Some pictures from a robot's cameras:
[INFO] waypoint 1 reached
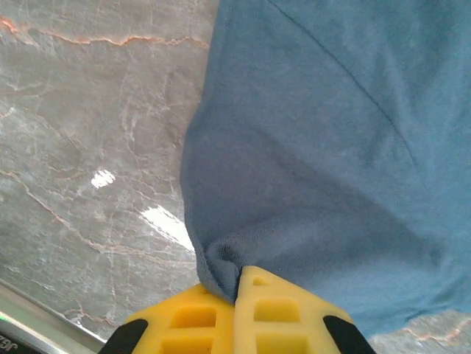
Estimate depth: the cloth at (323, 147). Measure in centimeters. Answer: The cloth at (323, 147) appears at a camera distance of 15.2 cm.
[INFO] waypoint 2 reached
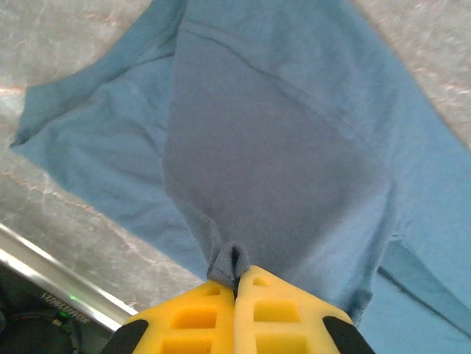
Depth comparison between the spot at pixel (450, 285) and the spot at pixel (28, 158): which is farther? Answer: Of the spot at pixel (450, 285) and the spot at pixel (28, 158), the more distant from the viewpoint is the spot at pixel (450, 285).
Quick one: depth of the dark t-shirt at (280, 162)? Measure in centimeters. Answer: The distance from the camera to the dark t-shirt at (280, 162) comes out to 23.7 cm.
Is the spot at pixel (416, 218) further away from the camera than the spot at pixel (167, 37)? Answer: Yep
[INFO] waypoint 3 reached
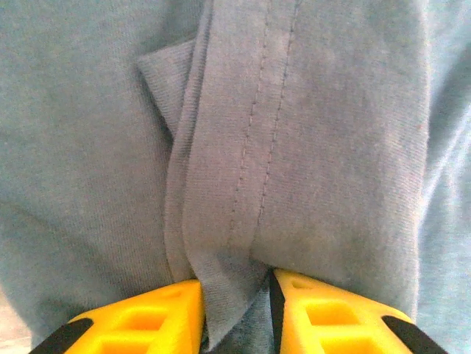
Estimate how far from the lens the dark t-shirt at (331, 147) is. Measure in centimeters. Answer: From the lens, the dark t-shirt at (331, 147) is about 8.0 cm away.
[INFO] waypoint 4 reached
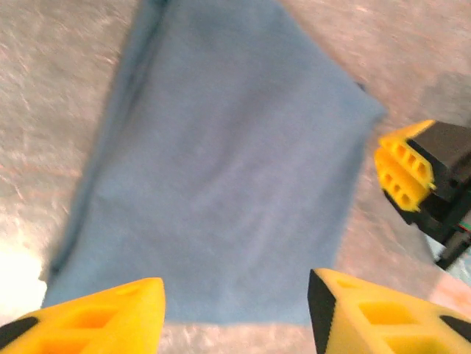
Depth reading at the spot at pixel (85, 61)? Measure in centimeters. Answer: The distance between the lens and the spot at pixel (85, 61) is 15.2 cm.
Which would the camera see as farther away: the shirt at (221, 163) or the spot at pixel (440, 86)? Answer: As for the shirt at (221, 163) and the spot at pixel (440, 86), the farther away is the spot at pixel (440, 86).
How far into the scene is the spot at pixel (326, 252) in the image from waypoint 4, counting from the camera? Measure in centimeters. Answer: From the lens, the spot at pixel (326, 252) in the image from waypoint 4 is about 30.5 cm away.
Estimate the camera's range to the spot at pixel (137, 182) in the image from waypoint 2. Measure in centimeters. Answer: In camera coordinates, the spot at pixel (137, 182) in the image from waypoint 2 has a depth of 23.4 cm.
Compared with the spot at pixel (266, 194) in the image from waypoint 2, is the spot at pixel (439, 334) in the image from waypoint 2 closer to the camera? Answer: Nope
